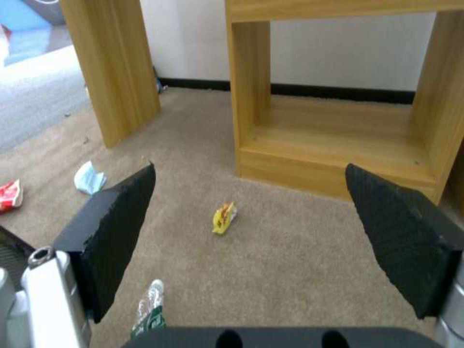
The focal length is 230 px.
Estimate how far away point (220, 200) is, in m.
0.771
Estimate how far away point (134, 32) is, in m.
1.160
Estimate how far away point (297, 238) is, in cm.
63.1
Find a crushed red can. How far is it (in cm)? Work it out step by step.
Location: (10, 191)
Opposite edges: (11, 181), (11, 209)
Size in the image = 209 - 181 = 28 px
Actual size ≈ 10.3 cm
Depth = focal length · actual size / size in the image = 230 · 10.3 / 28 = 84.6 cm
